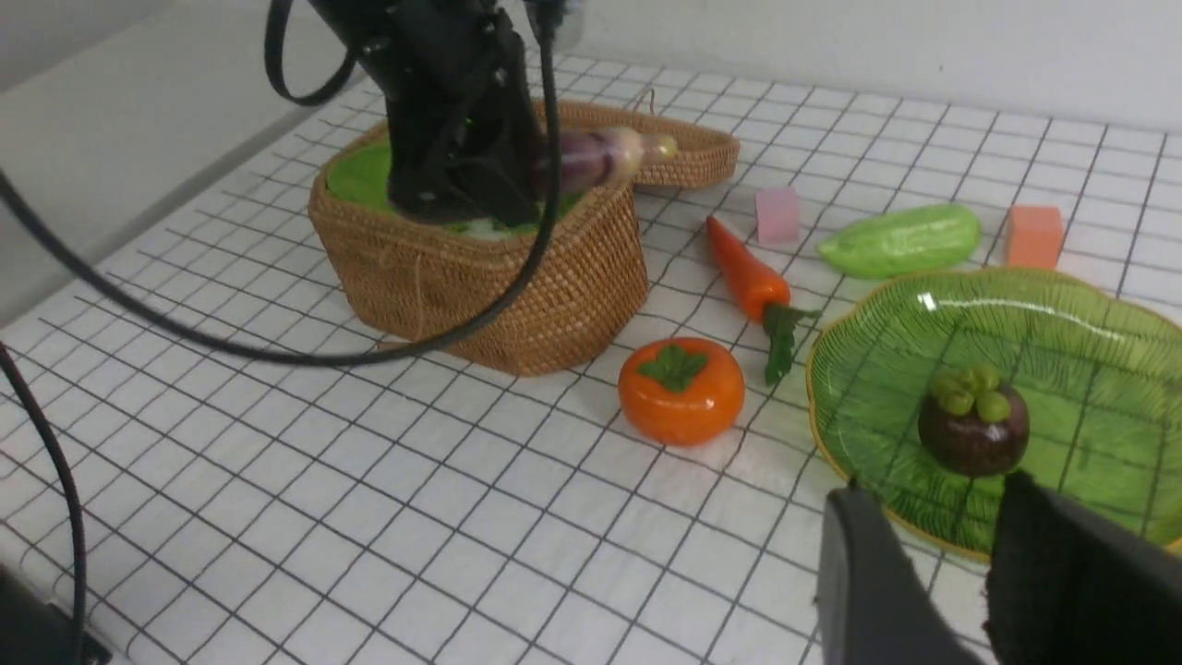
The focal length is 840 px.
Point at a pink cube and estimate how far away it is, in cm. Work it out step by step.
Position in the image: (777, 214)
Opposite edges: (777, 187), (777, 247)
Apparent size = 247 - 187 = 60 px
Real size ≈ 5.3 cm
Distance from the camera = focal length * real size / apparent size = 840 * 5.3 / 60 = 74.2 cm
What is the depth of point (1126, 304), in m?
0.579
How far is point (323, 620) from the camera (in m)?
0.549
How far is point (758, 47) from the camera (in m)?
0.965
